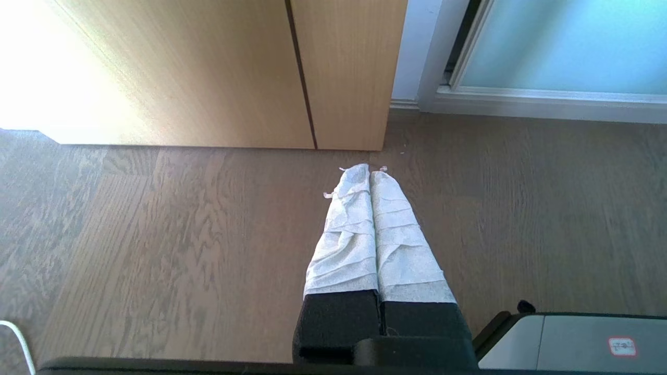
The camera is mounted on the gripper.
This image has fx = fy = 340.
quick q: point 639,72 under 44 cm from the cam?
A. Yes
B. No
B.
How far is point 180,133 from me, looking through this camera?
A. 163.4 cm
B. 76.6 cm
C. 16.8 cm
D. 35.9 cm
B.
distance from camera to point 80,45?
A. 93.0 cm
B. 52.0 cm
B.
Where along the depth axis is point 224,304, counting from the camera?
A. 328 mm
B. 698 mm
B.
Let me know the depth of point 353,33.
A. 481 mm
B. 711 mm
A.
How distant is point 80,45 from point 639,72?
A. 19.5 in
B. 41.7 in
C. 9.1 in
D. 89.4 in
B.
